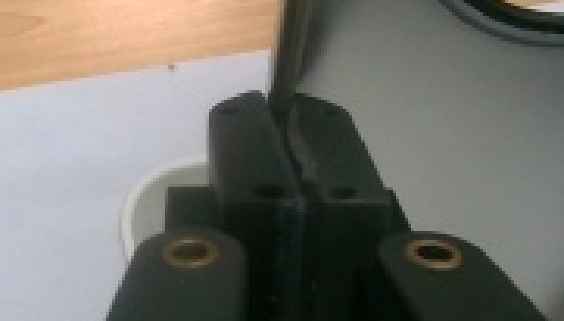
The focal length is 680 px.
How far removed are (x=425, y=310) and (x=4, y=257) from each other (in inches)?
9.03

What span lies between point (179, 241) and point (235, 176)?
1.6cm

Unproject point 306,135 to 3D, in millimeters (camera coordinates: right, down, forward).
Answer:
(4, -4, 105)

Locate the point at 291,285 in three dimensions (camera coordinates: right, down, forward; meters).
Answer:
(0.001, 0.017, 0.089)

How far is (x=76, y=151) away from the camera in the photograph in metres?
0.293

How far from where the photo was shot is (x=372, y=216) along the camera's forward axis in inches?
3.45

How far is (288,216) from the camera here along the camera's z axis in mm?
88

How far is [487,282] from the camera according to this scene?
0.076 m

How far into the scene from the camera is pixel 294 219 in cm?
8.8

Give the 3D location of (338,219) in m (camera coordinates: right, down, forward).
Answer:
(0.007, 0.008, 0.087)

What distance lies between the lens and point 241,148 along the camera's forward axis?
0.102 metres

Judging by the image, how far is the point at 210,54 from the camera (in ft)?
1.203

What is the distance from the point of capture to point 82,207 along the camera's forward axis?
279 millimetres

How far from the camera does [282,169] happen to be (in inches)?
3.77
